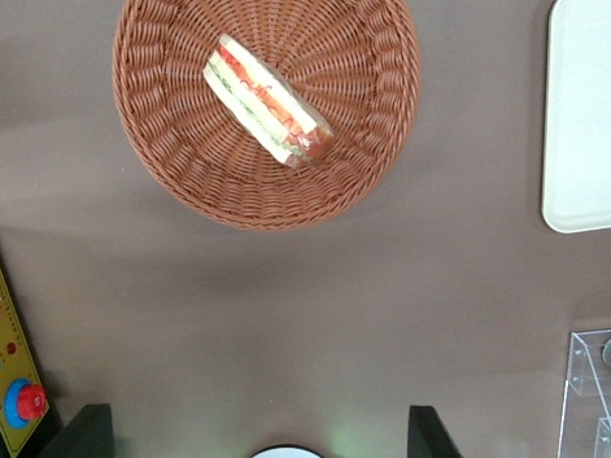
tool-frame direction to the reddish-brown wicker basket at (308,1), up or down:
up
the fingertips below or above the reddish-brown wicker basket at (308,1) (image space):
below
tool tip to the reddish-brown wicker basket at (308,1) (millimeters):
440
